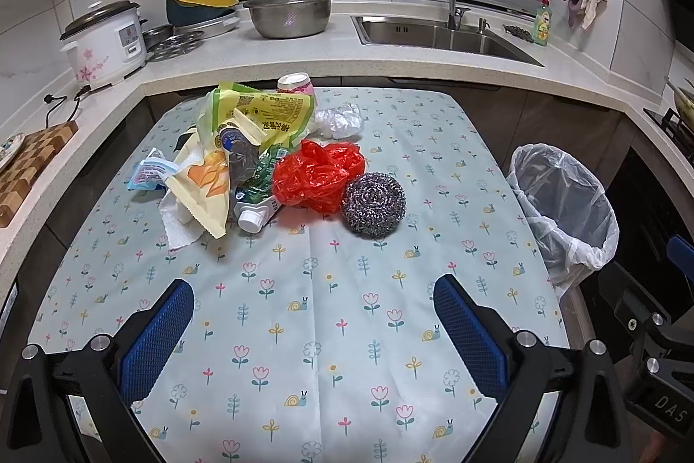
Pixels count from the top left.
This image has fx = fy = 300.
**depth relative to the camera, the waste bin at [564, 203] vs the floral cloth at [314, 377]: farther or closer?**
farther

**To bring the red bag at [314, 176] to the waste bin at [564, 203], is the motion to the right or to the left in the image?**
right

**In the image, should the floral cloth at [314, 377] move up or down to reach the waste bin at [564, 203]?**
up

**Moving the floral cloth at [314, 377] toward the waste bin at [564, 203]: is that a move to the left or to the right in this view?**
right

